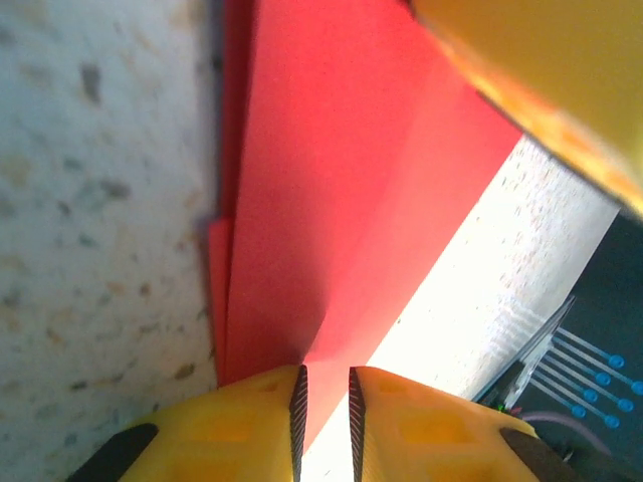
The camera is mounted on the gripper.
Measured from the fingertips in the gripper frame, the red sheet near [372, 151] lies 0.8 cm to the right, 5.4 cm up and 0.6 cm forward.
